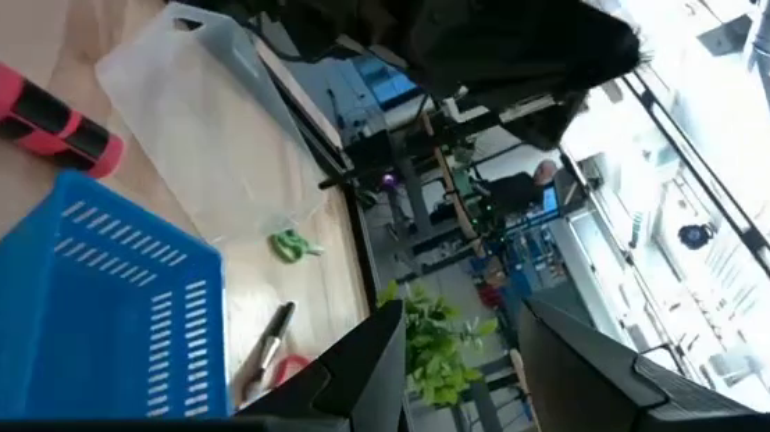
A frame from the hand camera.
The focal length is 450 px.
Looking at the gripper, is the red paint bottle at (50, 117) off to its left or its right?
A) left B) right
A)
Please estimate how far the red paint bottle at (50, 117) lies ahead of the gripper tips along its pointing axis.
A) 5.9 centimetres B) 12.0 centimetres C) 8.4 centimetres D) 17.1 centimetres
D)
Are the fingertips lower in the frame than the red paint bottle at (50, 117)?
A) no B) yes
B)
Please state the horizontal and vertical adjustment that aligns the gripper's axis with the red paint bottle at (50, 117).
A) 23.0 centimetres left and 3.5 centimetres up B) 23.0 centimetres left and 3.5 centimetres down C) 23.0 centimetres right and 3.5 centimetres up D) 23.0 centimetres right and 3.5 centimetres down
A)
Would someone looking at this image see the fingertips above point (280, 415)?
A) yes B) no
A)
